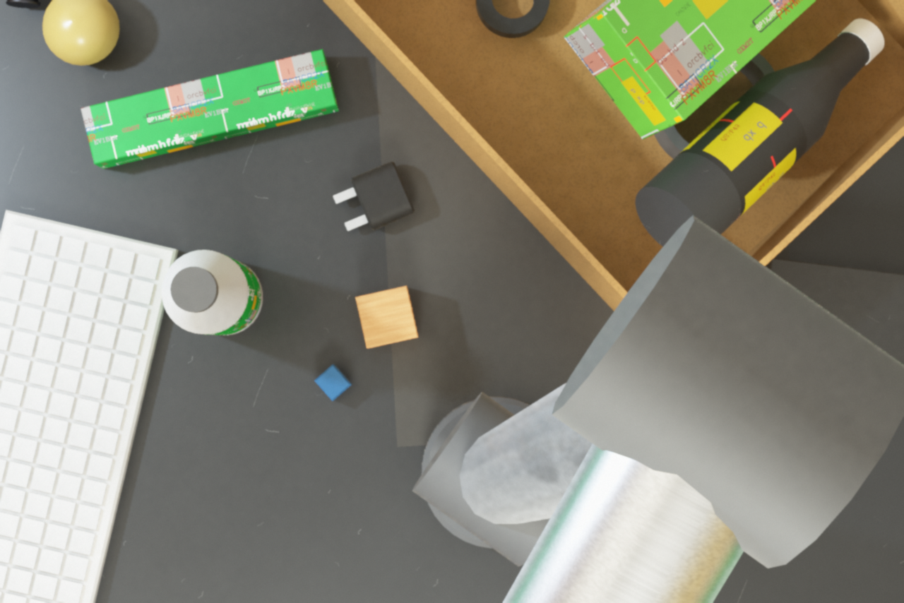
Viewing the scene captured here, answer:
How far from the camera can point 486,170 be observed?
1310mm

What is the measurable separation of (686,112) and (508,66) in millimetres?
190

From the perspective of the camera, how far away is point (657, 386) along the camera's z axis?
0.57 m

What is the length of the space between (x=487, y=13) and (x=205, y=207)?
0.26 m

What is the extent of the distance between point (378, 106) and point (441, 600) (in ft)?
1.23

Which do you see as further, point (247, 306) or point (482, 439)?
point (247, 306)

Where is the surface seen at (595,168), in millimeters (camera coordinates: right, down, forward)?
(108, -100, 1332)

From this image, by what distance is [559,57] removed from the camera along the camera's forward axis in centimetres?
133.4

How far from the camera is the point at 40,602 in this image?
1.30 m

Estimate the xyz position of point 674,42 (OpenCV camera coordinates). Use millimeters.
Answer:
(150, -175, 1195)

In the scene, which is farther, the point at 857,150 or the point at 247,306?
the point at 857,150

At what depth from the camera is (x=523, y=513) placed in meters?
1.03

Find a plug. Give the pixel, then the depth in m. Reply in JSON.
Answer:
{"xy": [378, 197], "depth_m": 1.308}

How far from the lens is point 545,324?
52.41 inches

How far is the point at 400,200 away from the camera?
130.9 cm

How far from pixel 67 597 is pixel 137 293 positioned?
0.755 ft

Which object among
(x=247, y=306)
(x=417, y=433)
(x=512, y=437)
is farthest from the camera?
(x=417, y=433)

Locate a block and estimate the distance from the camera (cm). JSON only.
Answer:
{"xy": [332, 382], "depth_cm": 130.9}

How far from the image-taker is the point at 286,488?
1.33 m
